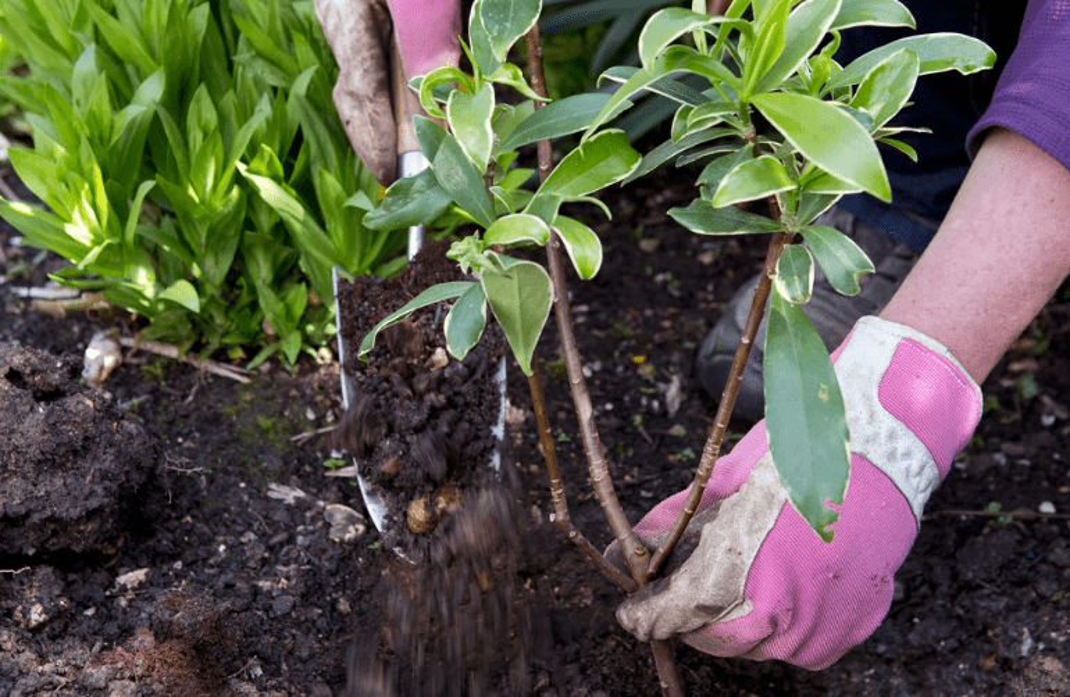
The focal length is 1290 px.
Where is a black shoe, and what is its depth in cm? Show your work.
Location: (817, 311)
Opposite edges: (703, 386), (903, 245)
Apparent size = √((903 − 703)² + (386 − 245)²) = 245 px
Real size ≈ 14.9 cm
Depth = focal length × real size ÷ apparent size = 1290 × 14.9 ÷ 245 = 78.5 cm
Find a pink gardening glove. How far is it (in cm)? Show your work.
Location: (778, 547)
Opposite edges: (695, 647), (956, 361)
Apparent size = √((956 − 695)² + (647 − 361)²) = 387 px
Real size ≈ 16.4 cm
Depth = focal length × real size ÷ apparent size = 1290 × 16.4 ÷ 387 = 54.7 cm
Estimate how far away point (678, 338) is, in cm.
82.5
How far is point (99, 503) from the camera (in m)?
0.599
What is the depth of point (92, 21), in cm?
71.6
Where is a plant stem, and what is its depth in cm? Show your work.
Location: (730, 393)
Opposite edges: (652, 574), (774, 196)
Apparent size = √((774 − 652)² + (574 − 196)²) = 397 px
Real size ≈ 15.2 cm
Depth = focal length × real size ÷ apparent size = 1290 × 15.2 ÷ 397 = 49.4 cm
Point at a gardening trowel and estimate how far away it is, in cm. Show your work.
Location: (416, 243)
Opposite edges: (395, 43), (399, 551)
Apparent size = √((399 − 395)² + (551 − 43)²) = 508 px
Real size ≈ 26.7 cm
Depth = focal length × real size ÷ apparent size = 1290 × 26.7 ÷ 508 = 67.8 cm
